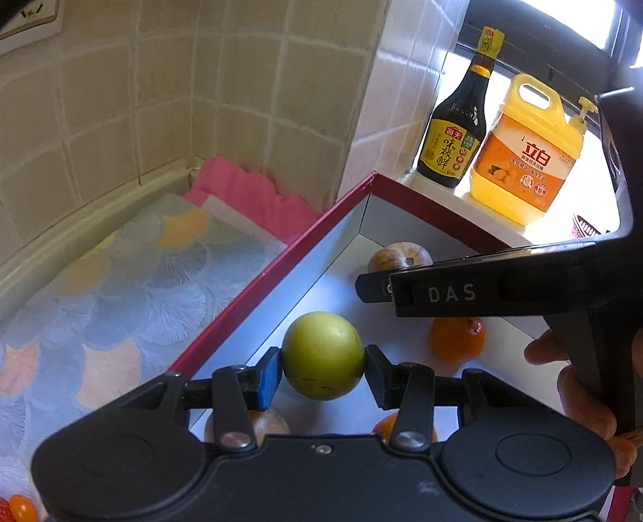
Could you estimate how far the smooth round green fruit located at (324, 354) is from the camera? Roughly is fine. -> About 13 centimetres.
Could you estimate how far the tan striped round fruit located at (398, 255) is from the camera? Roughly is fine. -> About 18 centimetres.
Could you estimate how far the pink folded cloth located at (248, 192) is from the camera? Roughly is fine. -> About 27 centimetres.
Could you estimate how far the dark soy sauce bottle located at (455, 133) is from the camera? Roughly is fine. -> About 36 centimetres.
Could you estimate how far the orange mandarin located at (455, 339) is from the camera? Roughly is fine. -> About 18 centimetres.
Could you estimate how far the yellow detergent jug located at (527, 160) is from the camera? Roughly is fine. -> About 33 centimetres.
